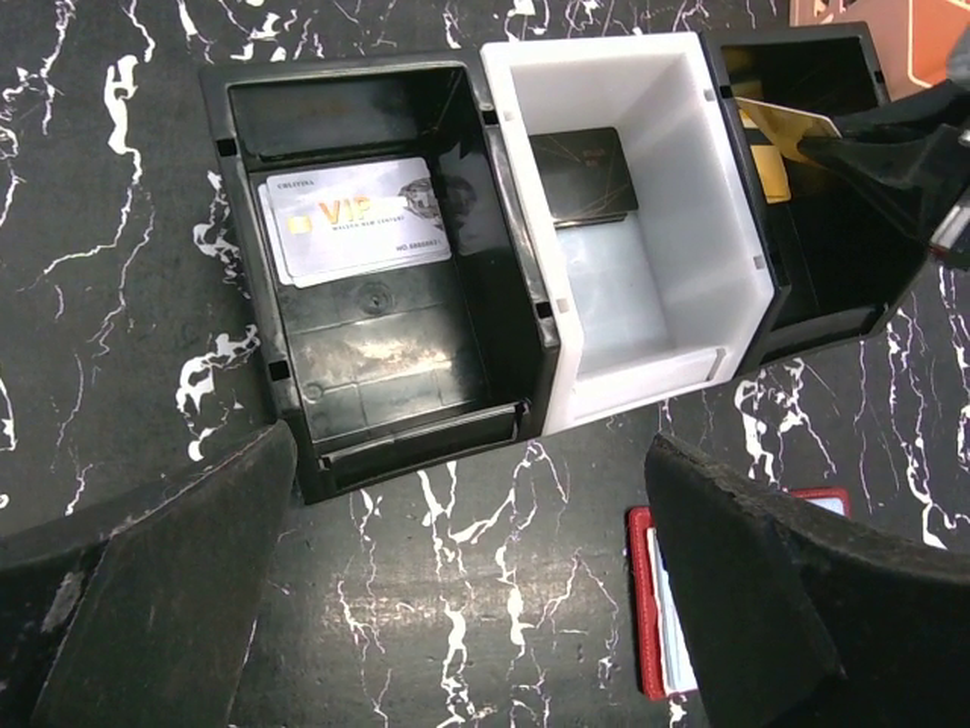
Question: If the black card seen at [588, 172] slid a bit leftward in the camera's view, would the room between it and the gripper become smaller or larger?
Answer: smaller

Question: Seen from the camera, does reaching the black card seen at [588, 172] from its left put the hand between the white VIP card seen at [364, 217] and the black card seen at [588, 172]?
Answer: yes

Question: If the gripper needs to reach the white VIP card seen at [364, 217], does it go left or right from the camera's viewpoint?
Answer: left

